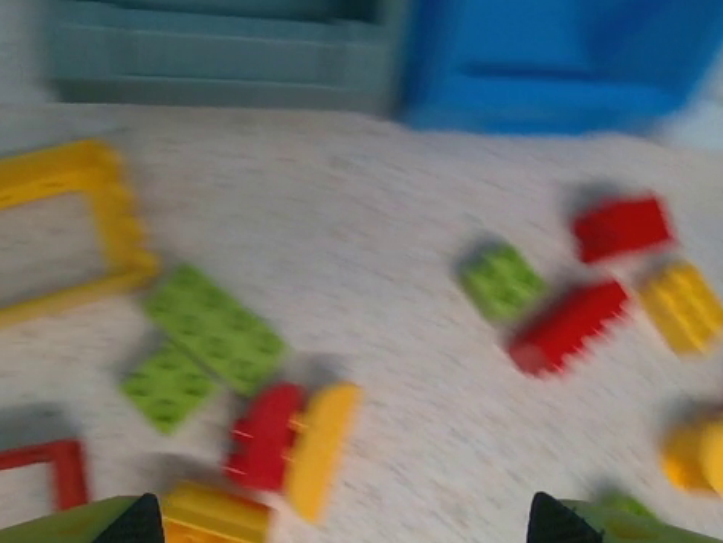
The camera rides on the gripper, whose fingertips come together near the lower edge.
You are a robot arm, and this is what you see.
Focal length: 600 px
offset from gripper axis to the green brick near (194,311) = left: 0.069 meters; down: 0.050 meters
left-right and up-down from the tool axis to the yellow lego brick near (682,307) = right: 0.190 meters; down: 0.078 meters
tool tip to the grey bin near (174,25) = 0.226 meters
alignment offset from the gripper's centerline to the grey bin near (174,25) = left: 0.073 meters; up: 0.067 meters
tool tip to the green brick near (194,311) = 0.190 meters
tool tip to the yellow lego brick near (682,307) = 0.312 meters
